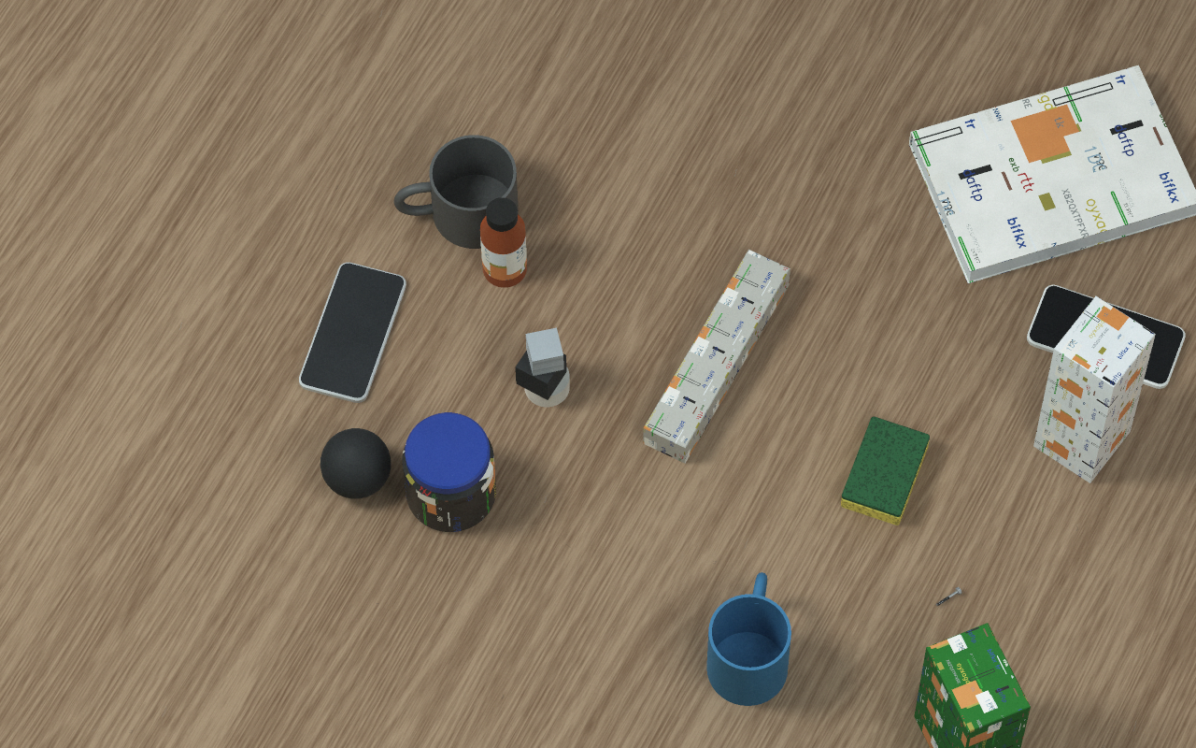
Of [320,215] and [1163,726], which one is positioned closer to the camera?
[1163,726]

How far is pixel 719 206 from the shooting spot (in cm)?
392.6

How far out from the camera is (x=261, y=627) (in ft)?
12.22

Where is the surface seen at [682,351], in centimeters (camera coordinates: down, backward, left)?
(-2.2, -385.4, -8.2)

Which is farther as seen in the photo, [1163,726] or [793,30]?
[793,30]

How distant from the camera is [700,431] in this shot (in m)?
3.80

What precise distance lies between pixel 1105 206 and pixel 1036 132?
0.343 feet

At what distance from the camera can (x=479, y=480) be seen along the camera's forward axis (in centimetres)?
370.1

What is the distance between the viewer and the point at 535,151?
3.95 metres

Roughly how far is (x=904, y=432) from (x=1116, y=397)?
233 millimetres

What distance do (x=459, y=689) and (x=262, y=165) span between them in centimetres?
59.4

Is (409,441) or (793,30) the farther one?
(793,30)

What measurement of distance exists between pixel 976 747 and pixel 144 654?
2.558 feet

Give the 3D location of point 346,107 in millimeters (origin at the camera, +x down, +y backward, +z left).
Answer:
(-266, -3979, 251)

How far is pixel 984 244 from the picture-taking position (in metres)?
3.88

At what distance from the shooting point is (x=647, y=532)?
148.32 inches

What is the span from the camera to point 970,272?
12.699 ft
